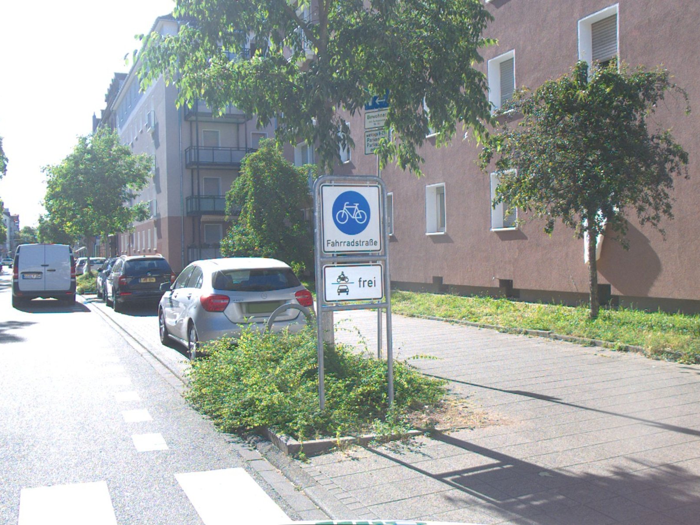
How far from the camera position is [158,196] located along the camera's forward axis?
1834 inches

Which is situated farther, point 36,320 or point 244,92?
point 36,320

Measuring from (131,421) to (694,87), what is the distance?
36.5 feet

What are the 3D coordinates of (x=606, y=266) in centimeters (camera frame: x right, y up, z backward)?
(531, -8, -1477)

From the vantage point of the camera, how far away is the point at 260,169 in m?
25.9

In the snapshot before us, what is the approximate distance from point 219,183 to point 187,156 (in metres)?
2.60

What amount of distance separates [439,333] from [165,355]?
15.2ft

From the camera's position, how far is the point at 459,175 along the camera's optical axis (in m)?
19.8

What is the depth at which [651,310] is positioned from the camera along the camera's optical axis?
13995 mm

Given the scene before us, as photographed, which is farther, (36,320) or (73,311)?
(73,311)

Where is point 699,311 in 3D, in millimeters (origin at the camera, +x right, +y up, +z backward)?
(6327, -848, -12947)

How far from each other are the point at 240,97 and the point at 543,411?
4899 mm

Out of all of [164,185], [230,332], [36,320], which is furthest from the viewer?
[164,185]

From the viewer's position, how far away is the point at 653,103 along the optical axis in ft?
37.1

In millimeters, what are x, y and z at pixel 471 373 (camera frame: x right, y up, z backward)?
(1451, -1265, -8506)

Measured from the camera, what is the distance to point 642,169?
1067 cm

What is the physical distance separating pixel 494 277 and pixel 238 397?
41.8 ft

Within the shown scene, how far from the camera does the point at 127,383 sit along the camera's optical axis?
28.1ft

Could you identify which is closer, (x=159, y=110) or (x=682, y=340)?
(x=682, y=340)

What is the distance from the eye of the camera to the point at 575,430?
5.87m

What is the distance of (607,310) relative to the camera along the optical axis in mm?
12941

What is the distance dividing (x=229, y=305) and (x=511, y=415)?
431 cm

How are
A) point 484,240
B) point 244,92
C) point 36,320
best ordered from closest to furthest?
point 244,92
point 36,320
point 484,240
